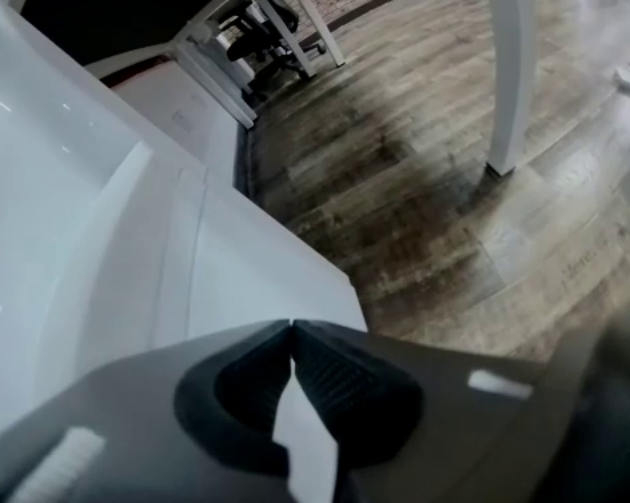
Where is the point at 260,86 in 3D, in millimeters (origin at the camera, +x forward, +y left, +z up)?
(1398, 453, 1486)

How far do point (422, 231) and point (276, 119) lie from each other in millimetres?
976

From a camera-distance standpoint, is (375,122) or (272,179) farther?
(272,179)

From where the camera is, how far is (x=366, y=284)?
450 millimetres

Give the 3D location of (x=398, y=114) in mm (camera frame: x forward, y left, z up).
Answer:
(566, -295, 447)

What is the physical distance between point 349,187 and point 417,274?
11.92 inches

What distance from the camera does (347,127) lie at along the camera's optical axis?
0.66 m

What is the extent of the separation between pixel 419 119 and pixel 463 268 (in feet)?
1.53

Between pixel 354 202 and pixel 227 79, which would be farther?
pixel 227 79

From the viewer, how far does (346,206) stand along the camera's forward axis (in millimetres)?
548

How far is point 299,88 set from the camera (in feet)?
3.25

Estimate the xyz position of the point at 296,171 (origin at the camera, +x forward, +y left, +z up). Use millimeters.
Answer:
(703, 63, 296)

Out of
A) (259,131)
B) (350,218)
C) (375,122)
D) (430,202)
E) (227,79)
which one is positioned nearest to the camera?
(430,202)

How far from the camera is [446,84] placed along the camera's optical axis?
0.51m

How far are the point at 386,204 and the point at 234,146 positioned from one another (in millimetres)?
793

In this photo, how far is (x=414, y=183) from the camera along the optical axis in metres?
0.47

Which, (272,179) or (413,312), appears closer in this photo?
(413,312)

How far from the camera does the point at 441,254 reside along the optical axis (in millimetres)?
394

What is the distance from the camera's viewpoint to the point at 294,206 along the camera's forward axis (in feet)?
2.11

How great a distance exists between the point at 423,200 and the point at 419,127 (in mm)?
264

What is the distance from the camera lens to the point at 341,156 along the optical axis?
623mm

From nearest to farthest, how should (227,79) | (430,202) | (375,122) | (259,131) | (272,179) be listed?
1. (430,202)
2. (375,122)
3. (272,179)
4. (259,131)
5. (227,79)

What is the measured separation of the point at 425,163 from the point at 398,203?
0.453ft
